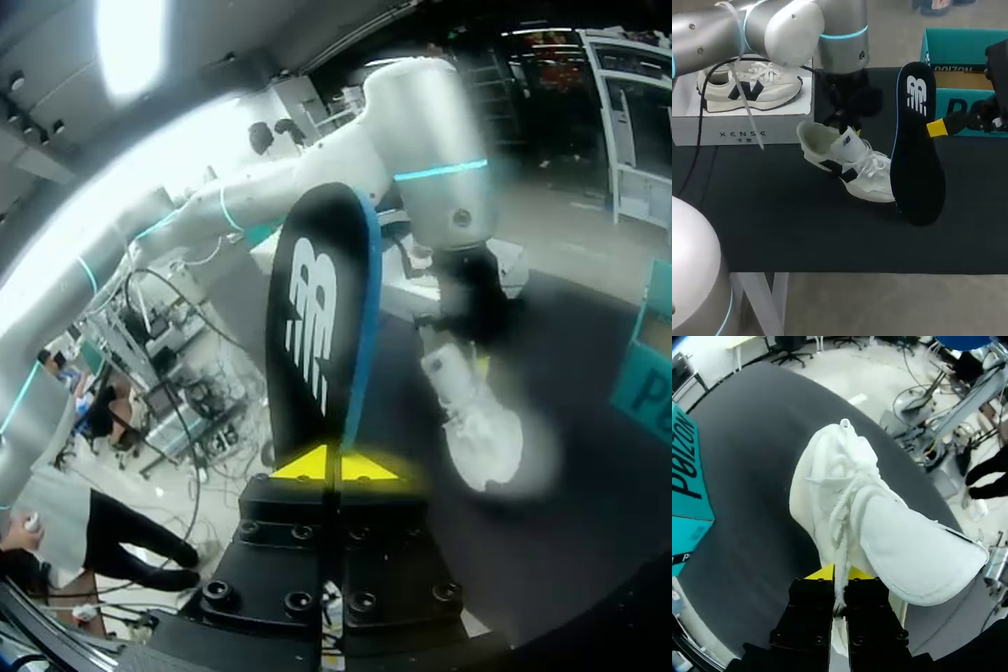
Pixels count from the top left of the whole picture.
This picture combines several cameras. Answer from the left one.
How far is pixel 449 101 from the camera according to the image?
0.587 feet

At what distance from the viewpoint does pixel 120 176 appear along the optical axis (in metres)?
2.83

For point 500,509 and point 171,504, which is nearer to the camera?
point 500,509

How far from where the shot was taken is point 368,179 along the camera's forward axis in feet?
0.82

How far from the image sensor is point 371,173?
248 mm

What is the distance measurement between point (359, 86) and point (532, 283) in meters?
4.08

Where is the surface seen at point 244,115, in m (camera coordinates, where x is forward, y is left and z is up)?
(3.529, 1.443, 3.456)

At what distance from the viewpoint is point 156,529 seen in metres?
0.89

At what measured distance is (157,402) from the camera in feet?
5.63

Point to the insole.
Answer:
(319, 329)

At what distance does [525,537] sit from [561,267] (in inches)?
79.26

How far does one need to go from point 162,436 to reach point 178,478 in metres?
0.33

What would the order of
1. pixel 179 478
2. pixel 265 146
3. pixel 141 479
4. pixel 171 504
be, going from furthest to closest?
pixel 265 146, pixel 141 479, pixel 179 478, pixel 171 504

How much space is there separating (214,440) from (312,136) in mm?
4769

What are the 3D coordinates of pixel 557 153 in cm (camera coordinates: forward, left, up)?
(295.3, -344.7, 285.6)

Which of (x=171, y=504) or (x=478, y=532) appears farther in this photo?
(x=171, y=504)

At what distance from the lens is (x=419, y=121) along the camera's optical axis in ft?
0.64

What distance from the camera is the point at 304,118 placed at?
4022mm
